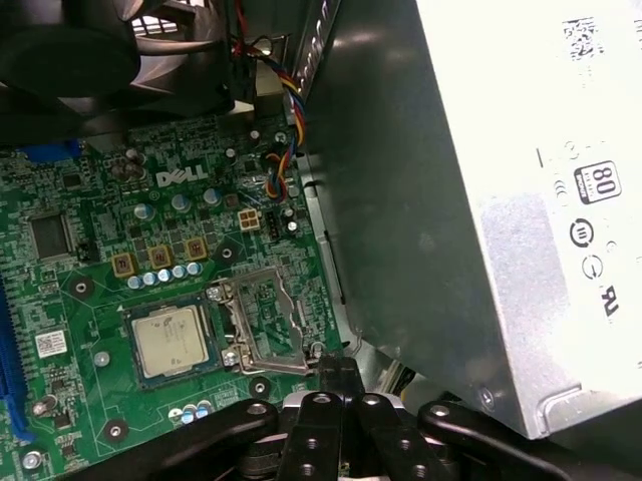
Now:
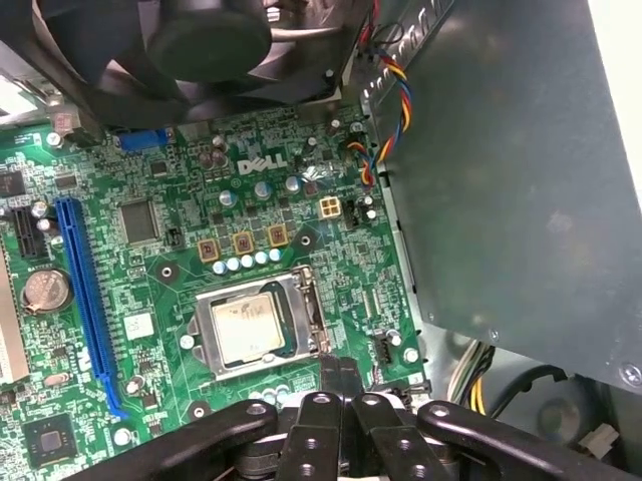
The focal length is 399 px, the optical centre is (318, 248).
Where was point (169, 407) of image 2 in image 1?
[83, 426]
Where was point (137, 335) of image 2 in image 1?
[50, 353]
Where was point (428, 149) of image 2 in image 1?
[337, 161]
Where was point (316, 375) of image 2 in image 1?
[239, 389]
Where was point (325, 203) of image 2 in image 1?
[244, 216]
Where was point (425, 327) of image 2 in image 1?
[354, 338]
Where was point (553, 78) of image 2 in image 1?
[407, 95]
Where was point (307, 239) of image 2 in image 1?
[228, 252]
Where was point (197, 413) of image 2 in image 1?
[113, 432]
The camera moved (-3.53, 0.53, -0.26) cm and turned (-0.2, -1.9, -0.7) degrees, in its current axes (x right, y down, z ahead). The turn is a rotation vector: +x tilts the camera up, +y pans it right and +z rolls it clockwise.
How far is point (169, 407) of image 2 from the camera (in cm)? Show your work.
Match in image 1: (83, 426)
Lens distortion: small
With the camera's turn undone = (83, 426) rotated by (0.2, 1.9, 0.7) degrees = (99, 418)
Disparity in x = 99 - 169 = -70 px
Pixels from centre = 99 - 318 = -219 px
Depth = (focal length × move right - pixels from centre × move ahead) / disparity = (399 × (-3.53) - (-219) × (-0.26)) / (-70) = (-1408.47 - 56.94) / (-70) = -1465.41 / (-70) = 20.9 cm
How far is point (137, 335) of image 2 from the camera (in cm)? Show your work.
Match in image 1: (50, 353)
Lens distortion: small
With the camera's turn undone = (50, 353) rotated by (0.2, 1.9, 0.7) degrees = (68, 346)
Disparity in x = 68 - 137 = -69 px
Pixels from centre = 68 - 318 = -250 px
Depth = (focal length × move right - pixels from centre × move ahead) / disparity = (399 × (-3.53) - (-250) × (-0.26)) / (-69) = (-1408.47 - 65) / (-69) = -1473.47 / (-69) = 21.4 cm
